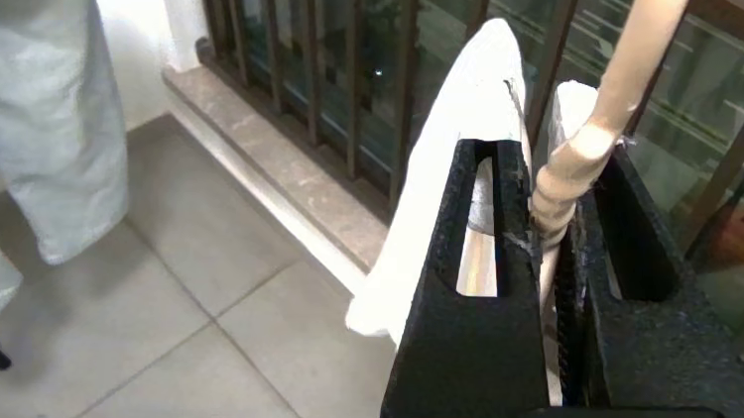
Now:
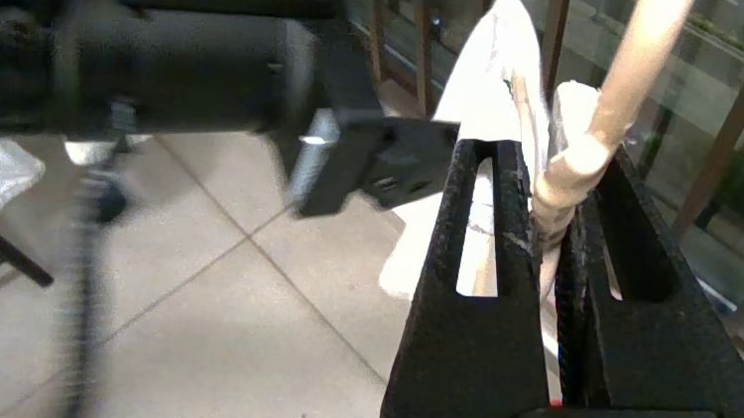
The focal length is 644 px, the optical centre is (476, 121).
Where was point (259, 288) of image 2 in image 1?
[223, 373]
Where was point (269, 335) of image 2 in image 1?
out of view
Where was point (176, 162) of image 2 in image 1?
[141, 243]
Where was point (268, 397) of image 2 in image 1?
out of view
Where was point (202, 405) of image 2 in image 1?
out of view
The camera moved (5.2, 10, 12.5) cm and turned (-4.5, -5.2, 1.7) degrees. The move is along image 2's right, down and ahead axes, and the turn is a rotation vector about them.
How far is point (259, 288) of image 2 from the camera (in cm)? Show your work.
Same point in image 1: (223, 373)
Lens distortion: small
With the camera's turn undone = (223, 373) rotated by (4.5, 5.2, -1.7) degrees = (300, 316)
Parallax in x = 300 - 259 = 41 px
Pixels from centre = 300 - 476 = -176 px
Depth = (focal length * move right - pixels from centre * move ahead) / parallax = (644 * 5.2 - (-176) * 12.5) / 41 = (3348.8 - (-2200)) / 41 = 5548.8 / 41 = 135.3 cm
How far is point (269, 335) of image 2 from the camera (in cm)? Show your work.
Same point in image 1: out of view, so can't triangulate
Depth by eye ~ 130.1 cm
